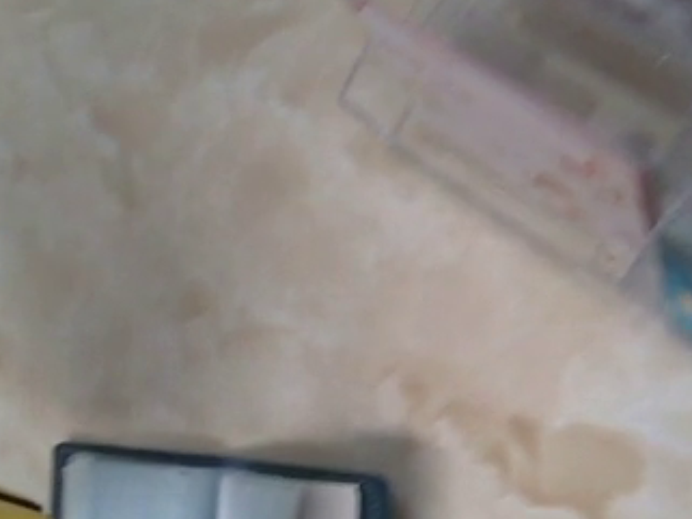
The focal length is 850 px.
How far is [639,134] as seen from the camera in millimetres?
223

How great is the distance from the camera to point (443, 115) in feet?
0.834

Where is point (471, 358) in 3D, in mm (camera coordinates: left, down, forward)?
(-36, 28, 239)

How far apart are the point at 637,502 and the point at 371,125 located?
0.461 feet

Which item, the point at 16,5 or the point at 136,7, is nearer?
the point at 136,7

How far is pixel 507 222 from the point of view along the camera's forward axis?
241 mm

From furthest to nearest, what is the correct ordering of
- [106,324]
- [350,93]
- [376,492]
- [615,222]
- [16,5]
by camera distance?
1. [16,5]
2. [106,324]
3. [350,93]
4. [376,492]
5. [615,222]

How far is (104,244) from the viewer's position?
1.107ft

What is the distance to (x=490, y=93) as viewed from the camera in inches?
7.68

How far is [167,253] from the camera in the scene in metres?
0.317

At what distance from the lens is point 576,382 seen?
0.220 metres

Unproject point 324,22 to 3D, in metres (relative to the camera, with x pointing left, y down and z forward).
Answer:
(0.006, -0.077, 0.293)

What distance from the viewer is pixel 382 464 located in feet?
0.818

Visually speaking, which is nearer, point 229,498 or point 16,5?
point 229,498

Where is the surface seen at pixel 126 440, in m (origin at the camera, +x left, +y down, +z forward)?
(0.080, 0.067, 0.313)

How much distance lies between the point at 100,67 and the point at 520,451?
0.765 feet

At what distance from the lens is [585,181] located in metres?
0.194

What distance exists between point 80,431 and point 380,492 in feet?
0.488

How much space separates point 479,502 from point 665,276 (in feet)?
0.286

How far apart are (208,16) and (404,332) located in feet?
0.483

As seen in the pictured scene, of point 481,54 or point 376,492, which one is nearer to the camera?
point 376,492

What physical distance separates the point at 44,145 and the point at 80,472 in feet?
0.457

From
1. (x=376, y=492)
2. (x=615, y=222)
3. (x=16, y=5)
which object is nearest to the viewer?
(x=615, y=222)
